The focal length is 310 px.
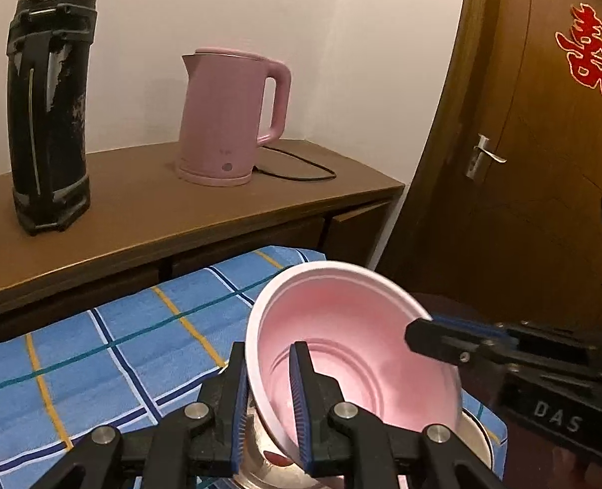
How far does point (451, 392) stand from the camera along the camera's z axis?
5.08 inches

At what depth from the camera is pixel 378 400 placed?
15.7 centimetres

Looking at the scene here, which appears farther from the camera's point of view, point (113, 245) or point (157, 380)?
point (113, 245)

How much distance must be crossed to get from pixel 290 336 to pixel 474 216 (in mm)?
960

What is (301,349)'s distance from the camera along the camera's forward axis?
0.11m

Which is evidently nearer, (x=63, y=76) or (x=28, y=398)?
(x=28, y=398)

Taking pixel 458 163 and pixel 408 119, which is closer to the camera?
pixel 408 119

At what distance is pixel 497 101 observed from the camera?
2.449 ft

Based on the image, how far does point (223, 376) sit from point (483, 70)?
3.365ft

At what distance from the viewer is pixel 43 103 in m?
0.20

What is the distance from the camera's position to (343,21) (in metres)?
0.80

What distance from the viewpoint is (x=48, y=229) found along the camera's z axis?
0.28 meters

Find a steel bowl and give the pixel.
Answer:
[289, 487]

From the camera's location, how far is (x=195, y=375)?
0.789ft

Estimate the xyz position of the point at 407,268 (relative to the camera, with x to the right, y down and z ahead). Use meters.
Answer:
(0.370, 0.079, 1.013)

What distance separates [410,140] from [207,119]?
0.59 meters

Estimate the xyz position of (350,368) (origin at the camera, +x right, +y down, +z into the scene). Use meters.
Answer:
(0.031, 0.073, 0.171)

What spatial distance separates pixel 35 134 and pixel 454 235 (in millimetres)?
1103
